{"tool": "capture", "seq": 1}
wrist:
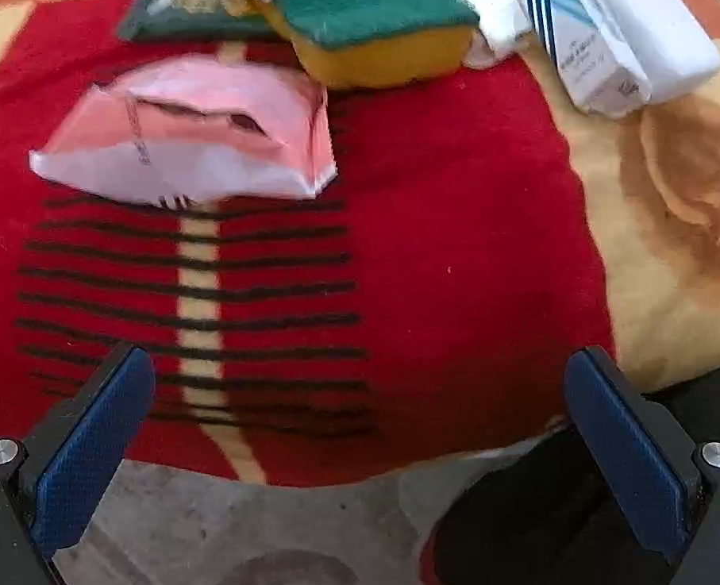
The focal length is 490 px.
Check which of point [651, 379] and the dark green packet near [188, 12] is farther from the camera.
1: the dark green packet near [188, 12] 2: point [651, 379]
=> 1
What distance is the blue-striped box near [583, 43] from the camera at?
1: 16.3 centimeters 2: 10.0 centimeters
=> 1
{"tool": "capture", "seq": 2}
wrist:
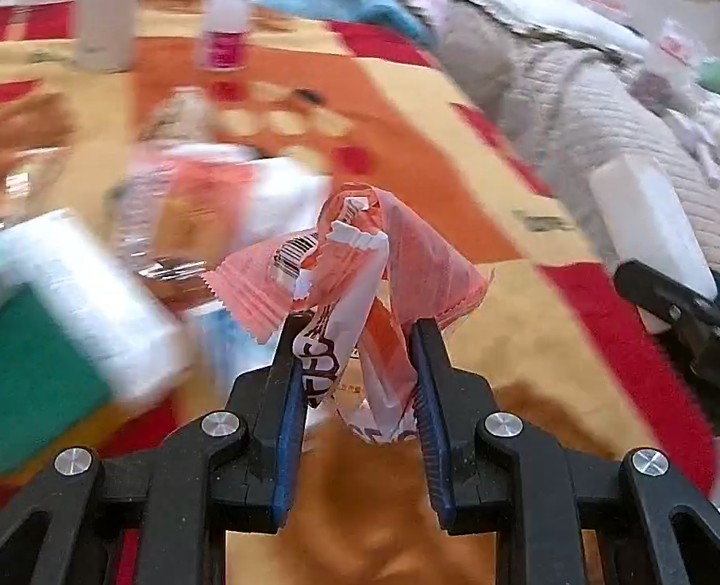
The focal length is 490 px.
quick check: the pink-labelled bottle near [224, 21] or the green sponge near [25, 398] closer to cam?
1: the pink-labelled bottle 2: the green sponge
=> 2
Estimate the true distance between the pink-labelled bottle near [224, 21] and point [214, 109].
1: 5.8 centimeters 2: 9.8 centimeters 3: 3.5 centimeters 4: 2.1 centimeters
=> 2
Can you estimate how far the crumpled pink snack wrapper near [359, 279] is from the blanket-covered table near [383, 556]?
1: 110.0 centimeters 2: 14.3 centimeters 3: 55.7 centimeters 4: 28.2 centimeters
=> 2
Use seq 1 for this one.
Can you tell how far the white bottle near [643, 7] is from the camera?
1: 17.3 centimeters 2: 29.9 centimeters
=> 1
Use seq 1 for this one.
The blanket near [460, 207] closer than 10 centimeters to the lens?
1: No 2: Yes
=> 1
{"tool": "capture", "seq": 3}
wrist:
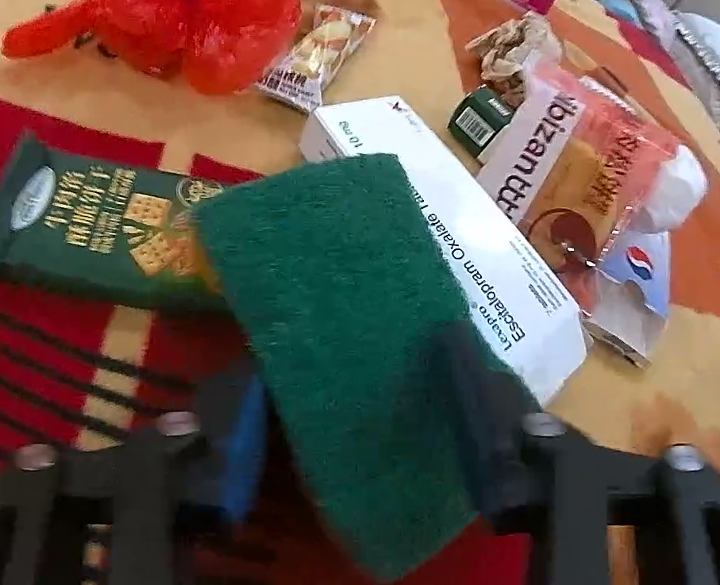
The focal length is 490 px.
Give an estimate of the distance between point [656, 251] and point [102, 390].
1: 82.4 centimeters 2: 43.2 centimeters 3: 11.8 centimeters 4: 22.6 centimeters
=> 4
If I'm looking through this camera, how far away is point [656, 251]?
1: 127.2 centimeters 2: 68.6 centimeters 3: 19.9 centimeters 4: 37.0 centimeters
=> 3
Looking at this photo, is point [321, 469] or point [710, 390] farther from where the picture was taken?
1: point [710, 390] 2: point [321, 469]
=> 1
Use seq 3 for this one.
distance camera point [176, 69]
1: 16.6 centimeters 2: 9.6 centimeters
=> 1
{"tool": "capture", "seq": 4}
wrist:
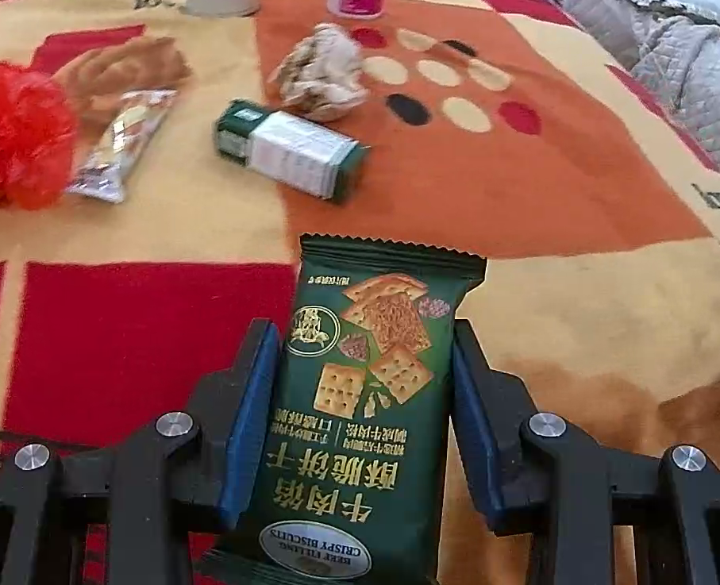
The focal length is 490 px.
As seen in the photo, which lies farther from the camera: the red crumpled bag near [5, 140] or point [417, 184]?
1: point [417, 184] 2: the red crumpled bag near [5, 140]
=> 1
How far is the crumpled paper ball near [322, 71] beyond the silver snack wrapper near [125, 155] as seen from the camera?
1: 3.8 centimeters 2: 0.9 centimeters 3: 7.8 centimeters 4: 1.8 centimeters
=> 1
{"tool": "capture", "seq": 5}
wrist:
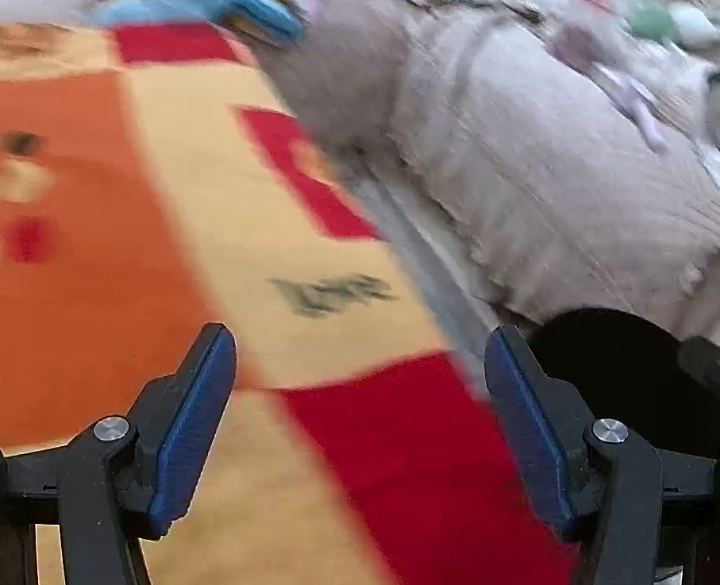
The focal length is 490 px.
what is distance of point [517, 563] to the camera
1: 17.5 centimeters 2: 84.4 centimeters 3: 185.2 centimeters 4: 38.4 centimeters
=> 1
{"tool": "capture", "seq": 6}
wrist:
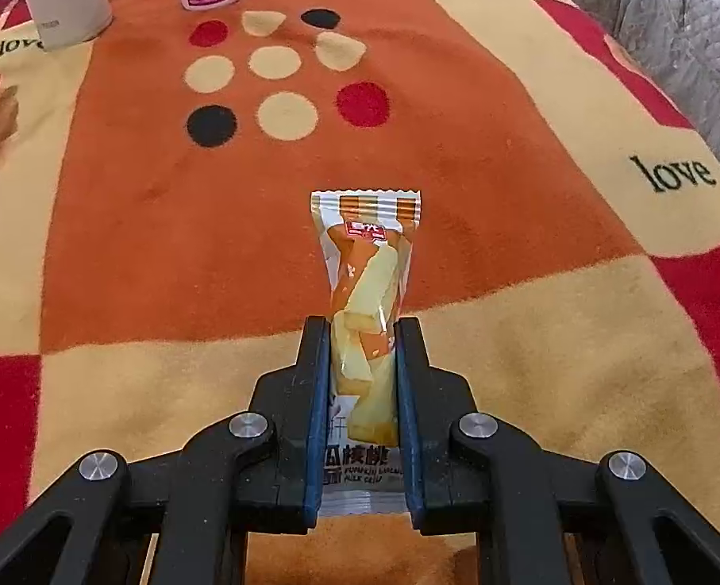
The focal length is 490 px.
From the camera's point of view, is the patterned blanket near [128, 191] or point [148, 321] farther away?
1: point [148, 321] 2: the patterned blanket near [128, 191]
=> 2
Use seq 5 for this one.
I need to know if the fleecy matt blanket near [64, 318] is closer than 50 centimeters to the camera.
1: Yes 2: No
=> 1
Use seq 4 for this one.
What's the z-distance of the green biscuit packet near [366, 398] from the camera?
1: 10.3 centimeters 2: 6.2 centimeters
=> 1
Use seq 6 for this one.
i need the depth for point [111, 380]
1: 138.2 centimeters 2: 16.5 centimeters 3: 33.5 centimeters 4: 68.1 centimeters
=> 2
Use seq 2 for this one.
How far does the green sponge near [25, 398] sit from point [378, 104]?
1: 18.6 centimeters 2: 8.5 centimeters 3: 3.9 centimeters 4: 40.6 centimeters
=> 4
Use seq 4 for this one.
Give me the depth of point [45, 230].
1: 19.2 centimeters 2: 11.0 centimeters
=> 1
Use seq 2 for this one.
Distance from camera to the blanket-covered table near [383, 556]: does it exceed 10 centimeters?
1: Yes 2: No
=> 1
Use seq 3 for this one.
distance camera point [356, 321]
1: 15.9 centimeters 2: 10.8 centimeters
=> 2
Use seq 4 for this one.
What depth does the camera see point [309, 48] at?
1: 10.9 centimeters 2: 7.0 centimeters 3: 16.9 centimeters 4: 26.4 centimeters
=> 4
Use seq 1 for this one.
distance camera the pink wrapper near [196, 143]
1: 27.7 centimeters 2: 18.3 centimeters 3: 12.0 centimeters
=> 3
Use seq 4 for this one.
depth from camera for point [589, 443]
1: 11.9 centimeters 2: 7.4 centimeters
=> 2
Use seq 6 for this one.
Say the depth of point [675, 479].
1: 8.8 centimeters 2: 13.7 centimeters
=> 2
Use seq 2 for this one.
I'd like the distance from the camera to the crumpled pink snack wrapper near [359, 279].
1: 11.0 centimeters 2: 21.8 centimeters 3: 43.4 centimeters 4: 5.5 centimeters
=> 1
